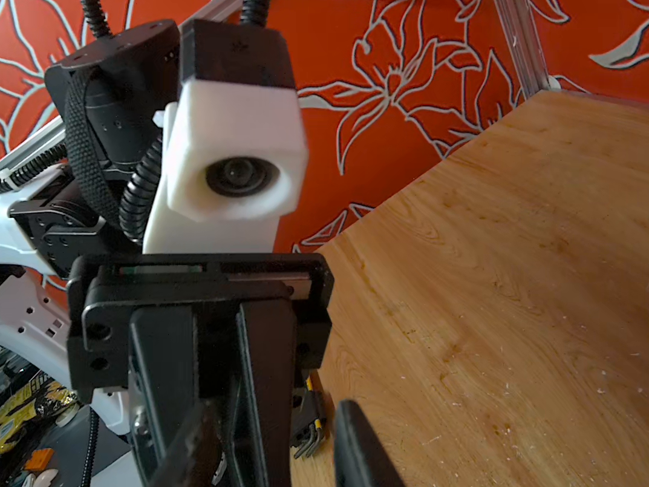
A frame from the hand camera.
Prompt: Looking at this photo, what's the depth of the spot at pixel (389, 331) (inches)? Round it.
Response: Approximately 22in.

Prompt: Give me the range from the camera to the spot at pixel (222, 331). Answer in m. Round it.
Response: The camera is 0.16m from the spot at pixel (222, 331).

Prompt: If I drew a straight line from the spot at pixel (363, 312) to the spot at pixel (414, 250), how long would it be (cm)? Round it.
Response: 12cm

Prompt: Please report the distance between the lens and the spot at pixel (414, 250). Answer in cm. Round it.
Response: The camera is 66cm from the spot at pixel (414, 250).

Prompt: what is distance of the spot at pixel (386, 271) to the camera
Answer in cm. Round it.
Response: Somewhere near 65cm.

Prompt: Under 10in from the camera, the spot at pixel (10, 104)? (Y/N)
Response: N.

